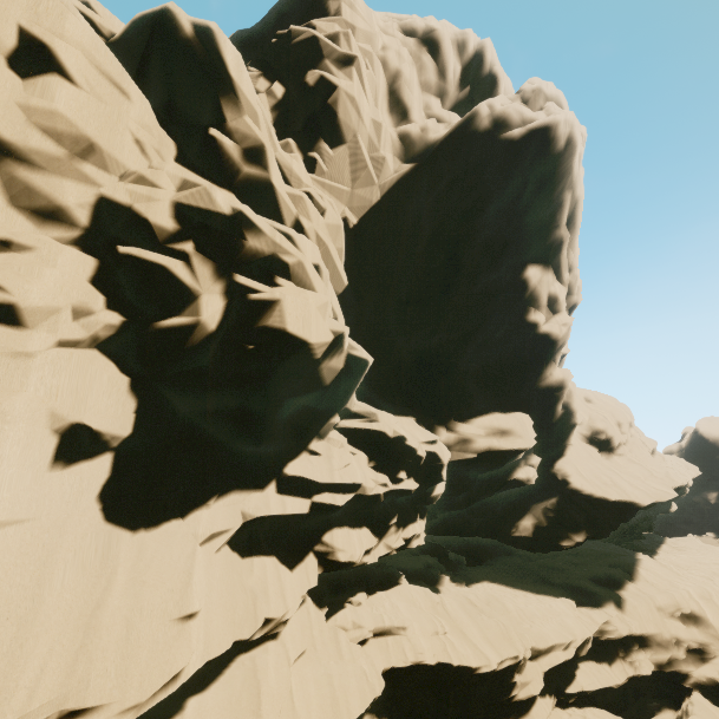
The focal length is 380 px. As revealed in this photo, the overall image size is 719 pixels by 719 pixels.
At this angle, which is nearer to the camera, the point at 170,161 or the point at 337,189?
the point at 170,161

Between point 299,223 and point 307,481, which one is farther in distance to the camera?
point 299,223

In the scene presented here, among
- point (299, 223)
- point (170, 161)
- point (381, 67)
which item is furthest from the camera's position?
point (381, 67)

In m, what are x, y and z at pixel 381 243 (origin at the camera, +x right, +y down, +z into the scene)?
(1.24, -6.50, 21.19)

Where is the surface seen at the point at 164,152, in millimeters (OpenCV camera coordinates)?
(-5119, -5424, 9795)

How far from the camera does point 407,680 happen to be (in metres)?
14.7

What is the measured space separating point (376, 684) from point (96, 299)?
40.6ft

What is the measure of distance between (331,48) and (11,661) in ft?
75.3

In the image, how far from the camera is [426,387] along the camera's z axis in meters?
24.4

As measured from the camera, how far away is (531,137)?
72.4ft

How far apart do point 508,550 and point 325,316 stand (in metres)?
32.5

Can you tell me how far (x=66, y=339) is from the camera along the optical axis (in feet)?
23.5

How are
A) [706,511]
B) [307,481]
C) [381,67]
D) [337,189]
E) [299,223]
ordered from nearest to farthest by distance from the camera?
[307,481], [299,223], [337,189], [381,67], [706,511]

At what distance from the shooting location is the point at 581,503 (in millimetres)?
26770

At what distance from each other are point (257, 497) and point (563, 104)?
30955mm

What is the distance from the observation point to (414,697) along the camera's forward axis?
590 inches

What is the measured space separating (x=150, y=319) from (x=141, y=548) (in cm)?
495

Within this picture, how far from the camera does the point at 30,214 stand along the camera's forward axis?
24.0 feet

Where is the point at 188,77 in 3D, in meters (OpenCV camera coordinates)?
(-4.87, -8.02, 10.60)

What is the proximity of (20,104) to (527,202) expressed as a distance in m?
25.0

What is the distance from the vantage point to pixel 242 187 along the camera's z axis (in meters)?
12.3

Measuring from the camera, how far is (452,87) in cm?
2534

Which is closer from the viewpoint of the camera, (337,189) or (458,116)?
(337,189)
